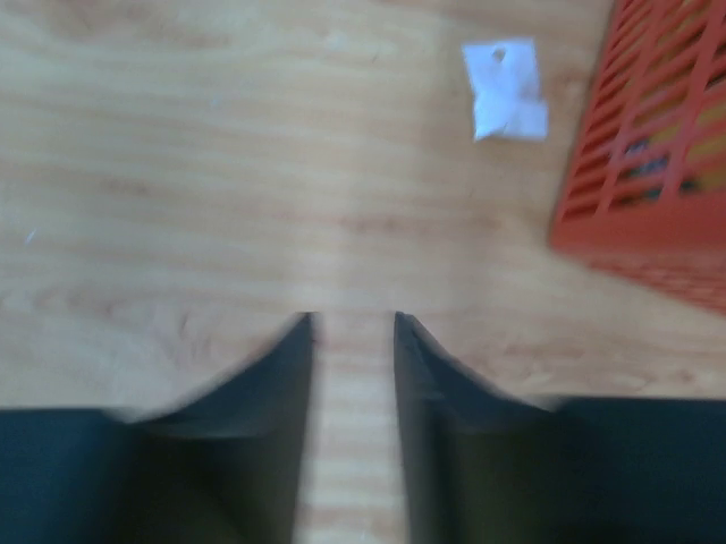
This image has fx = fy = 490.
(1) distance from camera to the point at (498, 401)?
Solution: approx. 3.3 in
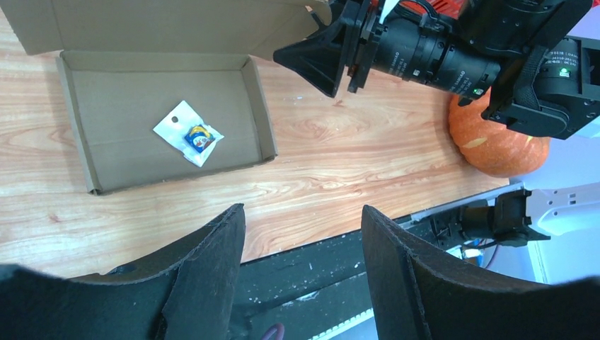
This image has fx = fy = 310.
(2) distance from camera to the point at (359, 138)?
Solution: approx. 20.2 in
